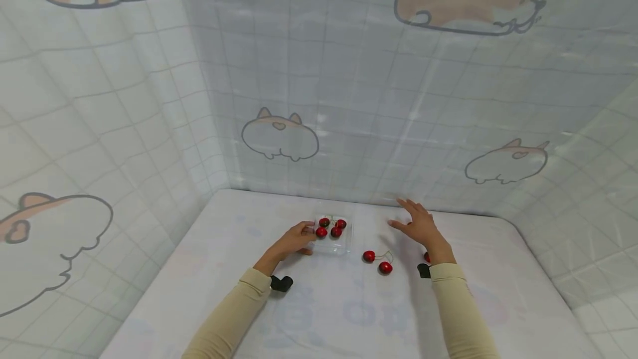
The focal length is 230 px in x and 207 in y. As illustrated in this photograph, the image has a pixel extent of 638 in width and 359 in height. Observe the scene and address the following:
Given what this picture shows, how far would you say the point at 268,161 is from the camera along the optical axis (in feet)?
2.253

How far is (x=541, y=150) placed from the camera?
1.871ft

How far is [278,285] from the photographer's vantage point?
502 mm

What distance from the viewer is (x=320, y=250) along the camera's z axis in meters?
0.635

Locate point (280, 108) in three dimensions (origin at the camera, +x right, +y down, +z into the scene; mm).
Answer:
(-113, -189, 555)

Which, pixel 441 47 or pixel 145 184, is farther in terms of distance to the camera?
pixel 145 184

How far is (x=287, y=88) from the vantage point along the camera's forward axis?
517 mm

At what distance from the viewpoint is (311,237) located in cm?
59.8

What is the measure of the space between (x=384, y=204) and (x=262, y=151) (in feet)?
1.427

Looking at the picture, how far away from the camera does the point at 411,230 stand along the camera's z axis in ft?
1.918

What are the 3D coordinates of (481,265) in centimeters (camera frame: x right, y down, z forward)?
(41.6, 25.7, 62.4)

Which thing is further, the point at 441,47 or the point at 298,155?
the point at 298,155

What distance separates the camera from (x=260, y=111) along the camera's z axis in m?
0.568

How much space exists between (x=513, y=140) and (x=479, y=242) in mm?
336

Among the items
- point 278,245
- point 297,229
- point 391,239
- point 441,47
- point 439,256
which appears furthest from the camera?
point 391,239

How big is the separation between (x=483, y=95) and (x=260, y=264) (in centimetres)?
60.8

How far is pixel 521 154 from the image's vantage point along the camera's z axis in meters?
0.580

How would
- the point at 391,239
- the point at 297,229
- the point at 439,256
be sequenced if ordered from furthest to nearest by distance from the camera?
1. the point at 391,239
2. the point at 297,229
3. the point at 439,256

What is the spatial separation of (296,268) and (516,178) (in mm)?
660

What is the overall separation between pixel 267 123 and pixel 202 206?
1.262 ft

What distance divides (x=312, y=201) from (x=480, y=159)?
0.495 metres

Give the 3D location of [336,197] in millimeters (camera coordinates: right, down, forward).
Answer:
(30, 64, 770)

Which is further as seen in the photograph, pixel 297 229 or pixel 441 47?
pixel 297 229
